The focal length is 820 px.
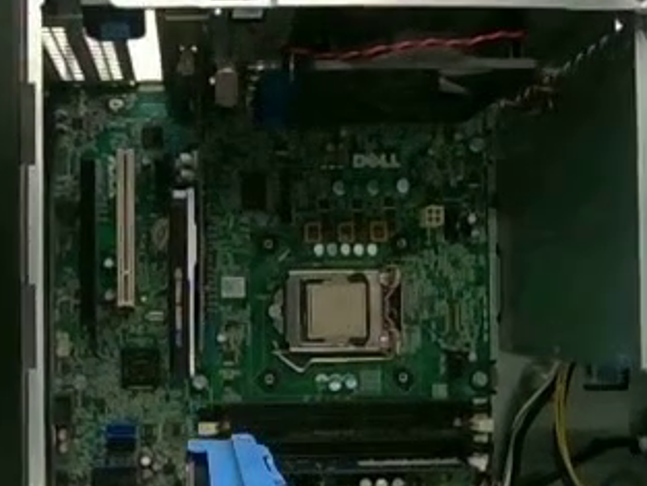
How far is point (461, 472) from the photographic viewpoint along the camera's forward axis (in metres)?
0.46

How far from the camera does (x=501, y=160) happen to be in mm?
488

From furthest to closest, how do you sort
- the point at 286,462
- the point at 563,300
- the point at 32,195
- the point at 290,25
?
1. the point at 286,462
2. the point at 563,300
3. the point at 290,25
4. the point at 32,195

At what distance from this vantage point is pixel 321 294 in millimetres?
456

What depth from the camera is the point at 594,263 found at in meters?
0.38

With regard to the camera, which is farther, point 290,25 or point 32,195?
point 290,25

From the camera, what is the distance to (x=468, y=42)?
330 mm

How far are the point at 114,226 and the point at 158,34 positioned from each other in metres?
0.12

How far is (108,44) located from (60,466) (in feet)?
0.74

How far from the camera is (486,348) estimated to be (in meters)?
0.47

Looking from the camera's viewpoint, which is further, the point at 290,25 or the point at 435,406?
the point at 435,406

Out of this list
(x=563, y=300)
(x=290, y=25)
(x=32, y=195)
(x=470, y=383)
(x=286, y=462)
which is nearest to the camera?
(x=32, y=195)

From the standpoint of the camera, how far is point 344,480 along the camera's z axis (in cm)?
44.6

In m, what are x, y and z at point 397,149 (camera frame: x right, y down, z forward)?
(0.040, -0.052, 0.476)

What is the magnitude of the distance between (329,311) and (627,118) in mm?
179

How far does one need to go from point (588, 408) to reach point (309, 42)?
0.28 metres

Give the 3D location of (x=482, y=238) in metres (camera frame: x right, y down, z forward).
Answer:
(0.088, -0.002, 0.479)

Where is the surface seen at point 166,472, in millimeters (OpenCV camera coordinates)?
(-86, 126, 437)

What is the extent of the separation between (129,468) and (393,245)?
19.2 cm

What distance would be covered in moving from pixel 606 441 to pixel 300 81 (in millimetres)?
284

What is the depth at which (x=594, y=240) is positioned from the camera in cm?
37.8

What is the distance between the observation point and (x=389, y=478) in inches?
17.85
